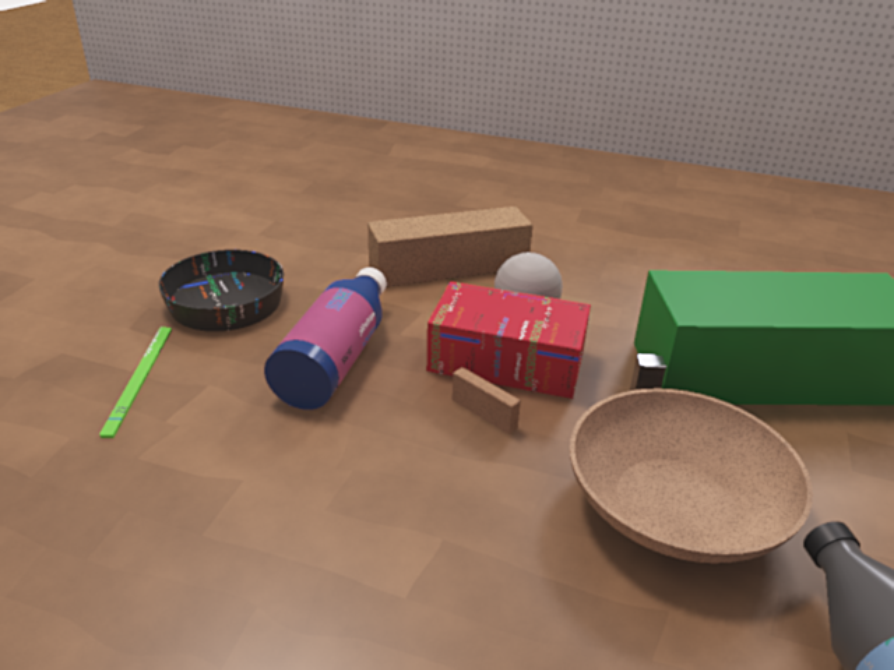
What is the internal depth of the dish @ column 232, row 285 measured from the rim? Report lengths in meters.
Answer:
0.025
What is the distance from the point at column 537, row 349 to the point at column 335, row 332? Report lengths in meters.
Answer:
0.168
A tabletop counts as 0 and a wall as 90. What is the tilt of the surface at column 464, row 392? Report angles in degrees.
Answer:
90
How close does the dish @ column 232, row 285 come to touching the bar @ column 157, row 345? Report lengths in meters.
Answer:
0.011
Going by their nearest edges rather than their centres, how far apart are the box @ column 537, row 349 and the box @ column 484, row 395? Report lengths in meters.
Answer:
0.023
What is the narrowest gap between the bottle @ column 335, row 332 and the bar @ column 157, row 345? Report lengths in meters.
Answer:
0.113
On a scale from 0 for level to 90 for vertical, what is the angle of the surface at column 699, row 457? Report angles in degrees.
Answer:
32
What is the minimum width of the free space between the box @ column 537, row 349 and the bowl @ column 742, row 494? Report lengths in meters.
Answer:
0.051
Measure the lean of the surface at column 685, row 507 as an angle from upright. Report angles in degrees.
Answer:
90
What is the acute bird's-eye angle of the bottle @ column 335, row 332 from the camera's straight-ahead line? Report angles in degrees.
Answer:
15
